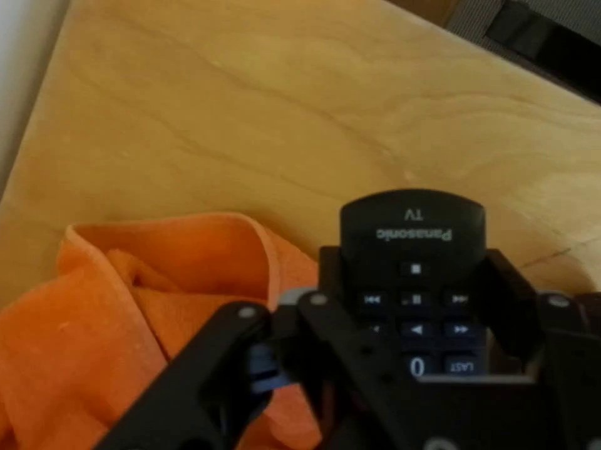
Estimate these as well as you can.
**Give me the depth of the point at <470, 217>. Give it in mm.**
That's 153 mm.

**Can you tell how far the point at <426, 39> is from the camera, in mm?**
It's 239 mm away.

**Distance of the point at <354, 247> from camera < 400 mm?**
Yes

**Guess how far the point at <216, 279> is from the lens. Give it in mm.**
It's roughly 275 mm from the lens.

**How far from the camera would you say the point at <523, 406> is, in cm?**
Depth: 8.6 cm.

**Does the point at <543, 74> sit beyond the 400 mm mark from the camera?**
Yes

